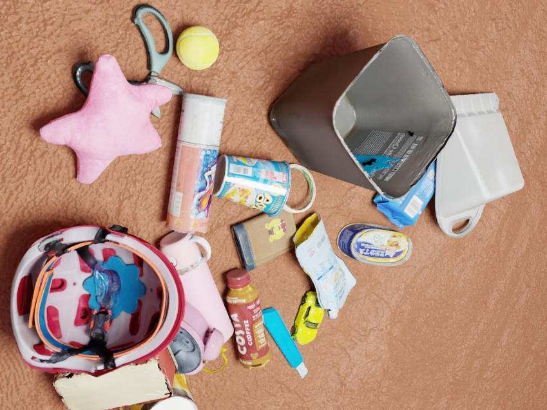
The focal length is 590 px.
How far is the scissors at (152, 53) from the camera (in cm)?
88.9
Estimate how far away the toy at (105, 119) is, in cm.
86.3
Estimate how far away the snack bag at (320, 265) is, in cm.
108.1
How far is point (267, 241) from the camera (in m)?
1.020
